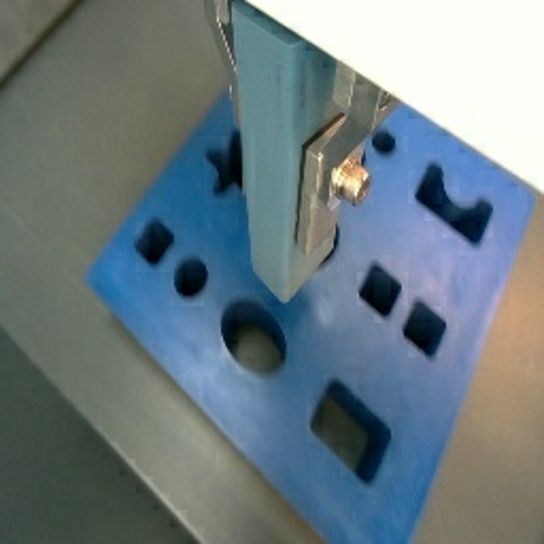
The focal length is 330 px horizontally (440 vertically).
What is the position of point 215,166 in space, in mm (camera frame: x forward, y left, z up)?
(257, 39, 62)

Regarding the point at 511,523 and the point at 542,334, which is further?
the point at 542,334

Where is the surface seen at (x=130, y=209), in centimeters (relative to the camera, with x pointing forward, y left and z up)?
(29.0, 11.8, 4.3)

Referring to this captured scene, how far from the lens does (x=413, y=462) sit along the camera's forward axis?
0.187 metres

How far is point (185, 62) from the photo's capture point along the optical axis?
33.8 cm

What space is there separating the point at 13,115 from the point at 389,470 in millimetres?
395

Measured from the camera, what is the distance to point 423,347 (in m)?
0.230

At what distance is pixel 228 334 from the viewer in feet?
0.784

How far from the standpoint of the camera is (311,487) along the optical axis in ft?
0.602

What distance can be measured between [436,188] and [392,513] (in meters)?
0.172

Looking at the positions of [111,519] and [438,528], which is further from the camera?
[438,528]

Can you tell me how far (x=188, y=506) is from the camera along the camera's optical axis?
0.736 ft

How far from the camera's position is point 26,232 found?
0.284 m

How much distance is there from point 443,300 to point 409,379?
0.047m

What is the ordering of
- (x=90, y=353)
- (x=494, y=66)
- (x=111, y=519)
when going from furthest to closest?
(x=90, y=353)
(x=111, y=519)
(x=494, y=66)

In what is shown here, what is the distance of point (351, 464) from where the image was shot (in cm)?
23.1

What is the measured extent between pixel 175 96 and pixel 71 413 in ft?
0.755

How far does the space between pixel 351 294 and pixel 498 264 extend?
102mm

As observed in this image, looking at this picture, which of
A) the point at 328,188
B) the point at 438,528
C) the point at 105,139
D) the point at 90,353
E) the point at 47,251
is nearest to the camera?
the point at 328,188

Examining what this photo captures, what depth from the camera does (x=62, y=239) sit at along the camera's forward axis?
0.282 m

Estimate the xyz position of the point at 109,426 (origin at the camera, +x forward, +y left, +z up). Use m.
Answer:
(0.239, 0.113, -0.083)

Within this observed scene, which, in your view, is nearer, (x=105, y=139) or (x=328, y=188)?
(x=328, y=188)

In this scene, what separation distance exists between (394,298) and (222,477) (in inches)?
5.90
